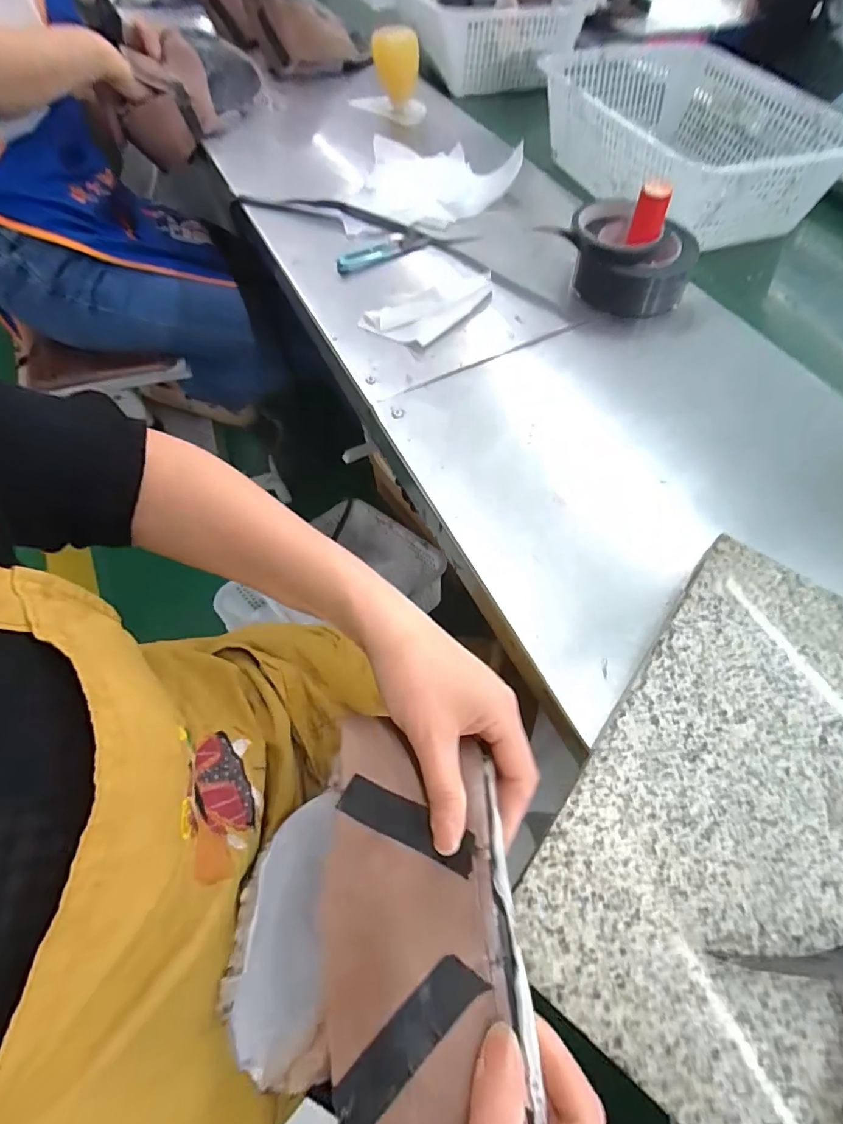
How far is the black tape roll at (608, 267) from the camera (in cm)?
51.5
